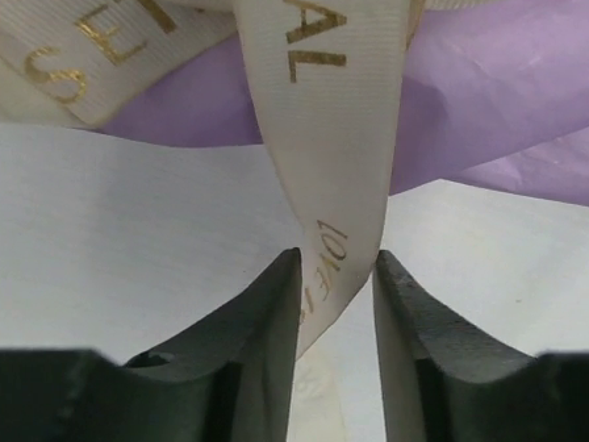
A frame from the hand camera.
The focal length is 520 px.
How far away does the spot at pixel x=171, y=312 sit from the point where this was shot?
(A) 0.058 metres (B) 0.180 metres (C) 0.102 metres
(B) 0.180 metres
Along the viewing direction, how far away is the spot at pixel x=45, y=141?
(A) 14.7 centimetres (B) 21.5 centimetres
(A) 14.7 centimetres
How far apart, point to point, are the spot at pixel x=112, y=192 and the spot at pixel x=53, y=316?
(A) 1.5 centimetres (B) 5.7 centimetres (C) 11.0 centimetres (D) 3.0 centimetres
(B) 5.7 centimetres
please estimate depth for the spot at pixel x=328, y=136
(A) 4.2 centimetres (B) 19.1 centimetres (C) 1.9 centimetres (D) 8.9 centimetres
(D) 8.9 centimetres
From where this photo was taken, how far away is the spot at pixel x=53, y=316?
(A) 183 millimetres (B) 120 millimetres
(A) 183 millimetres
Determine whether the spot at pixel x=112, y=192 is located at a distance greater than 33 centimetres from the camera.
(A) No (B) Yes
(A) No
